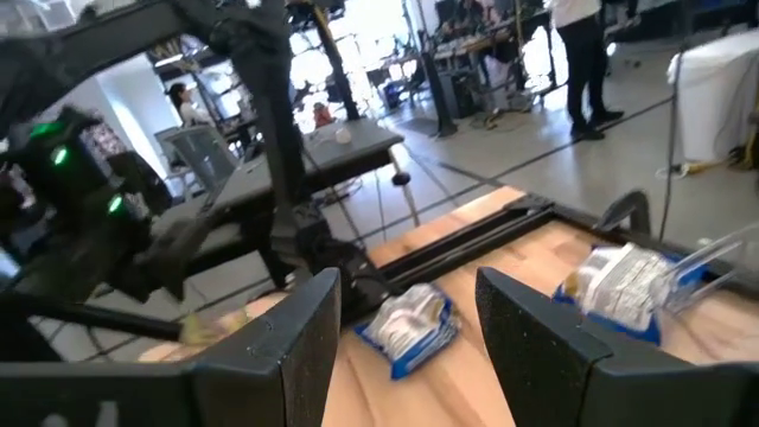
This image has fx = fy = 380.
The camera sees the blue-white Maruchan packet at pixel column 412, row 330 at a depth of 455 millimeters.
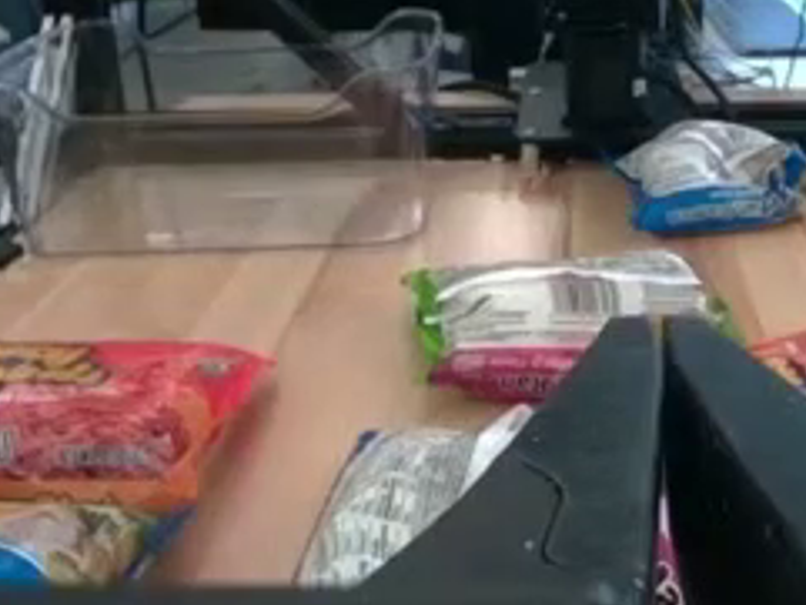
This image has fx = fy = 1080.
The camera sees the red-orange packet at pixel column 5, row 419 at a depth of 382 millimeters.
